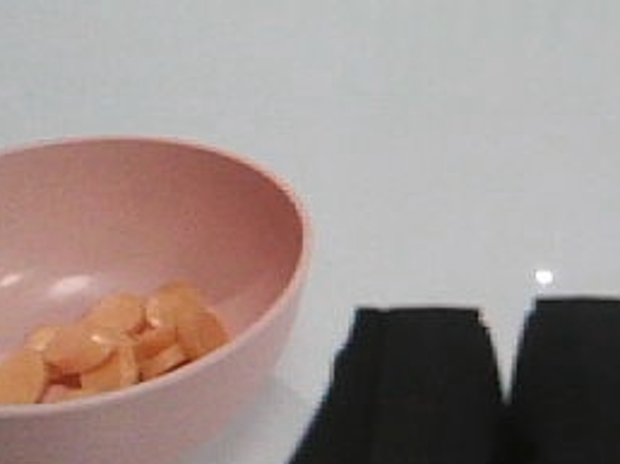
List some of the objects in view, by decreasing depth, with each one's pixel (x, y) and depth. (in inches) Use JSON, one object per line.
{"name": "orange carrot slice", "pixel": [167, 304], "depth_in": 15.2}
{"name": "orange carrot slice", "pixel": [116, 311], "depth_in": 15.0}
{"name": "orange carrot slice", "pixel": [73, 349], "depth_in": 14.2}
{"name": "orange carrot slice", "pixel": [200, 332], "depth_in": 14.2}
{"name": "orange carrot slice", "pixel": [150, 342], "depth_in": 14.1}
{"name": "orange carrot slice", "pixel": [121, 371], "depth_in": 14.0}
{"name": "orange carrot slice", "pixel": [171, 357], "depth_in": 14.0}

